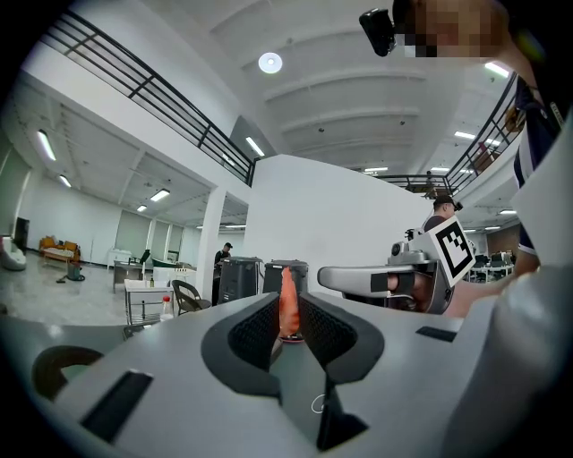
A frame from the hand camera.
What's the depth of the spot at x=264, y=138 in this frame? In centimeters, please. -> 392.5 centimeters
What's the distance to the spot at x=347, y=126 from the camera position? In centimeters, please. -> 415.6 centimeters
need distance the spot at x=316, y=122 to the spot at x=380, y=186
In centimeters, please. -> 382.8 centimeters
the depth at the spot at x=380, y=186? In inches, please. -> 84.8 inches
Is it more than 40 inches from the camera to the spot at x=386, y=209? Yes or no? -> Yes
